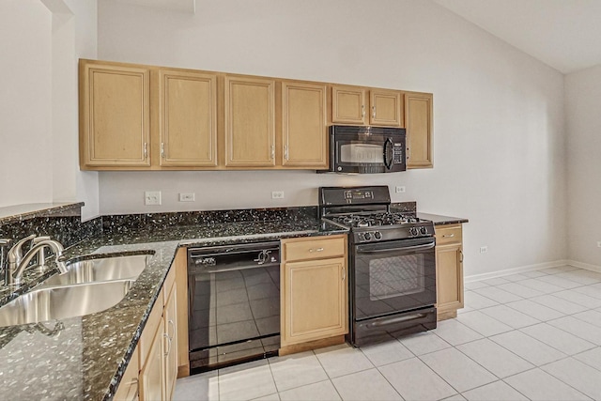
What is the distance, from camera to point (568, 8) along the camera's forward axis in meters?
3.39

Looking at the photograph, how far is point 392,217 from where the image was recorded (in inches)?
115

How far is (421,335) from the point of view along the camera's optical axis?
2717mm

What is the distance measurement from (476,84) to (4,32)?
15.2 ft

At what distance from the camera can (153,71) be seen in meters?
2.33

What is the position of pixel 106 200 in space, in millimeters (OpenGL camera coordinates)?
(-1616, 0, -2588)

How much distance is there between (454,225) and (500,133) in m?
2.06

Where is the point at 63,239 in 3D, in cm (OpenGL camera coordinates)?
(-144, -24, -189)

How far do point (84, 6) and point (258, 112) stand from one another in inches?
57.5

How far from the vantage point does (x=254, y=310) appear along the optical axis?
2.25 m

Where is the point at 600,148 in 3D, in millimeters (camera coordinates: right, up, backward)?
(4086, 703, -4230)

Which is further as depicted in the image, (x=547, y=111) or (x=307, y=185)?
(x=547, y=111)

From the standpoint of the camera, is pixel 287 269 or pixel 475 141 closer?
pixel 287 269

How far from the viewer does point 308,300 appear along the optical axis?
241 centimetres

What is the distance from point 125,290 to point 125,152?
4.11ft

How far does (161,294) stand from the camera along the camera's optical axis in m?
1.47

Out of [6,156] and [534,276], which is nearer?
[6,156]

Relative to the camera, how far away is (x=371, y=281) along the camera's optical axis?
98.9 inches

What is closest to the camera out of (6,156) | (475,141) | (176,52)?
(6,156)

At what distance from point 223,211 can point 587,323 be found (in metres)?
3.52

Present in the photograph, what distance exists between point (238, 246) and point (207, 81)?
52.4 inches

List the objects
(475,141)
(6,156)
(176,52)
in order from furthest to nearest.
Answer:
(475,141) > (176,52) > (6,156)

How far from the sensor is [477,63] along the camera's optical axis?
3.98 meters
